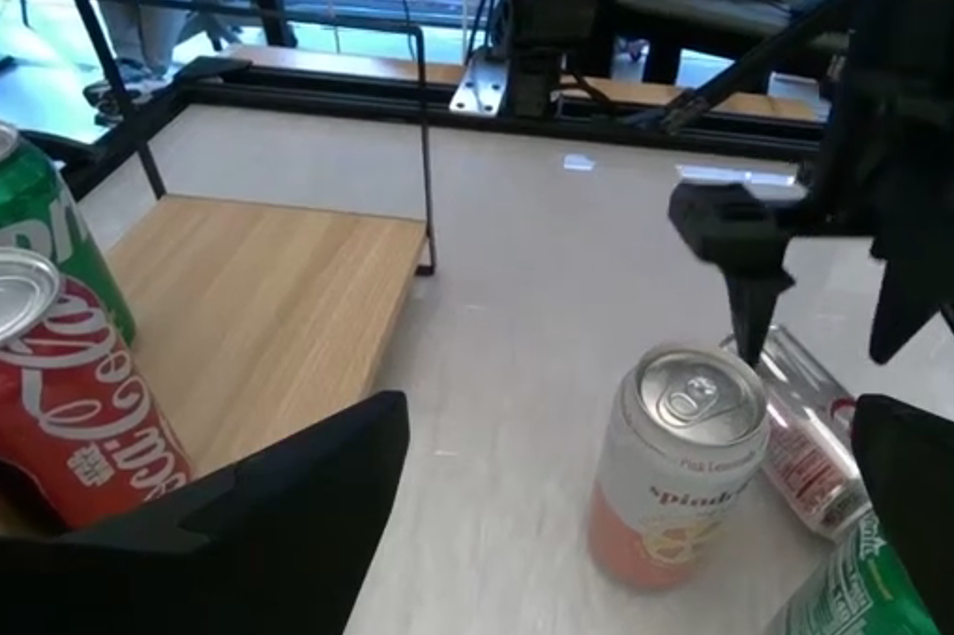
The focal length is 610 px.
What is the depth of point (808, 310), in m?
0.47
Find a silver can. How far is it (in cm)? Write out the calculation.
Pixel: (688, 433)
Edge pixels: (604, 450), (745, 485)
Size in pixels = √((745 − 604)² + (485 − 450)²) = 145 px
Actual size ≈ 5.9 cm
Distance = focal length × actual size ÷ size in pixels = 610 × 5.9 ÷ 145 = 24.8 cm
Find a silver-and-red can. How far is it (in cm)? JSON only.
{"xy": [64, 444], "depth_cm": 19.4}
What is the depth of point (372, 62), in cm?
71.5
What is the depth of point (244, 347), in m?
0.33
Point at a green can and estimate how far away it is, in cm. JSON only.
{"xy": [14, 208], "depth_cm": 24.9}
